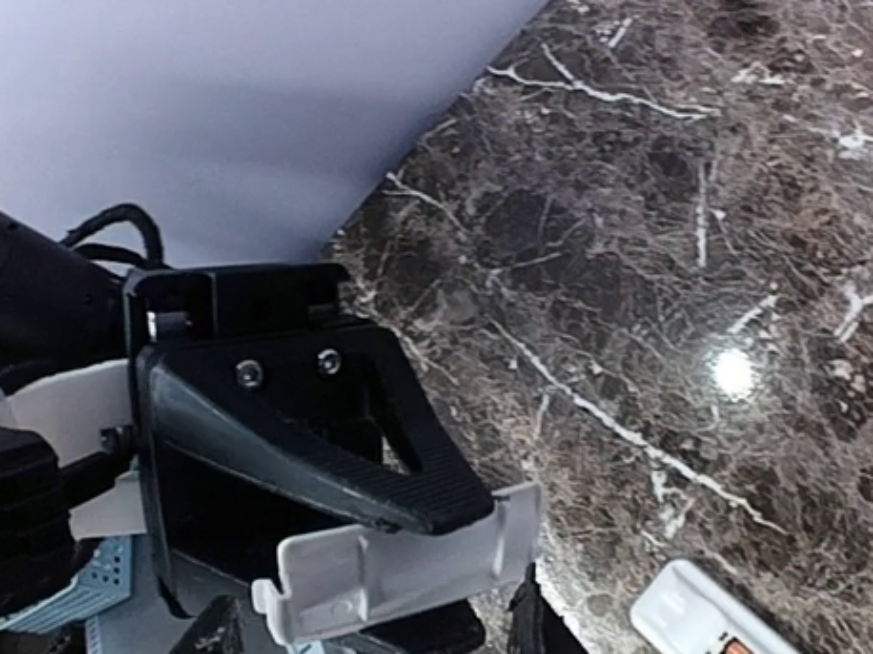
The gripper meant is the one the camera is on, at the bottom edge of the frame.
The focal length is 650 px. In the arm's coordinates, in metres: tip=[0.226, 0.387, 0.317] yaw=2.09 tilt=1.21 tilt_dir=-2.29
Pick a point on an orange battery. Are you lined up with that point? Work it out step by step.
Orange battery: pixel (736, 649)
Spot straight below the gripper: (484, 637)
Gap right in the picture: about -0.002 m
Gap up in the picture: about -0.002 m
Picture right, in the arm's axes = (cos(yaw), sin(yaw)) = (cos(2.09), sin(2.09)) = (-0.496, 0.868)
Picture up, in the arm's axes = (-sin(yaw), cos(yaw)) = (-0.868, -0.496)
Move = gap right * picture right + gap up * picture up = -0.002 * (-0.496, 0.868) + (-0.002) * (-0.868, -0.496) = (0.003, -0.001) m
Goal = tip + move = (0.226, 0.387) + (0.003, -0.001) = (0.229, 0.386) m
Length of the move = sqrt(0.003^2 + (-0.001)^2) = 0.003 m
Lined up (within 0.02 m)? 0.003 < 0.02, so yes
